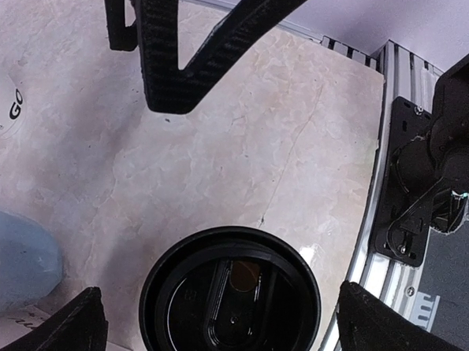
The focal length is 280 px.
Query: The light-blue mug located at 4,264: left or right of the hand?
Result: Left
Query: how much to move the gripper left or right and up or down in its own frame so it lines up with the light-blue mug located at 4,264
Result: Left: 12.9 centimeters, down: 2.1 centimeters
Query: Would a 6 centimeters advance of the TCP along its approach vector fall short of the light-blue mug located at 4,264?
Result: No
